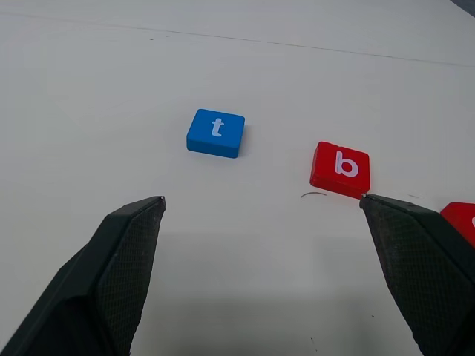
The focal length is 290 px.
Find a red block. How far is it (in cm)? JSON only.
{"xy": [340, 168], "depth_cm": 16.9}
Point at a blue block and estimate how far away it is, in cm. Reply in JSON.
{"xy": [215, 133], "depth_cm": 17.3}
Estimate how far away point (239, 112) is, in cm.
20.6
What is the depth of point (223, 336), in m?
0.112
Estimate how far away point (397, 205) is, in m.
0.085
